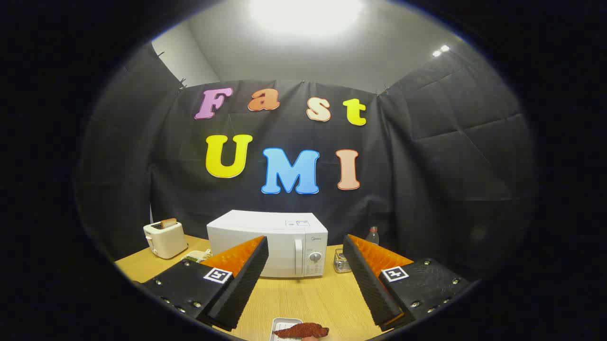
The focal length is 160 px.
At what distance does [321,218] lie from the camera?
0.919 metres

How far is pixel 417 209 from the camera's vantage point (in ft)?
2.170

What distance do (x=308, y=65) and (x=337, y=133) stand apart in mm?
1242

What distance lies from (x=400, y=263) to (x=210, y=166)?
101.9 centimetres

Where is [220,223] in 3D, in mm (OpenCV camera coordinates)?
(-295, 182, 441)

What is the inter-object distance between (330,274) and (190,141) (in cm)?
117.2

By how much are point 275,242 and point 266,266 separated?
4.76 inches

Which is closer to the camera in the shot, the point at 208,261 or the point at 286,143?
the point at 208,261

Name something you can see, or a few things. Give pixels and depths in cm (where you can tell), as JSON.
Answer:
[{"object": "small glass holder", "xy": [341, 261]}, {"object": "clear bottle", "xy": [373, 235]}, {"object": "white microwave", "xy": [280, 246], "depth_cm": 42.7}, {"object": "wooden table", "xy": [303, 296]}, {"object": "cream toaster", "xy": [165, 239]}, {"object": "small white tray", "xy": [280, 327]}]

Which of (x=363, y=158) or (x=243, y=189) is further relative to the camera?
(x=363, y=158)

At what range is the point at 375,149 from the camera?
976 mm

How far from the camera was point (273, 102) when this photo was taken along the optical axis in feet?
3.166

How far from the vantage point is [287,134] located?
0.949 meters

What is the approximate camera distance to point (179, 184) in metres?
0.747

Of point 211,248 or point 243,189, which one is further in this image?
point 243,189

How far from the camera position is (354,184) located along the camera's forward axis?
0.971 m

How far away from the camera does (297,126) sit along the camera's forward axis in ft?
3.173

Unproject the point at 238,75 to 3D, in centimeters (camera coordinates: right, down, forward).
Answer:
(-83.2, -140.5, 133.5)
